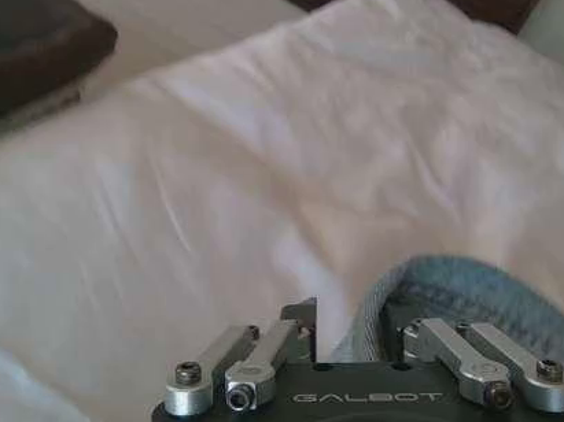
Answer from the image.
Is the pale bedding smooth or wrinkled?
The pale bedding is wrinkled, with soft creases across it.
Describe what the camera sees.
A dark gripper with silver linkages is at the bottom of the view, next to a curved piece of blue-grey fabric. Behind it is a large, pale, wrinkled cover that looks like bedding. Something dark brown sits in the upper left corner.
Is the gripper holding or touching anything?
A piece of blue-grey fabric is at the gripper's jaws, though it's hard to tell if it is firmly gripped.
Order the point at (56, 121) and the point at (538, 174) by distance to the camera: which is closest?
The point at (56, 121)
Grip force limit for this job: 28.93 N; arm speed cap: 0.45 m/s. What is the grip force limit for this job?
The grip force limit is 28.93 N.
please estimate depth for the point at (154, 362)
21.7 centimeters
Depth to the white quilt seen at (294, 159), please.
40.1 centimeters
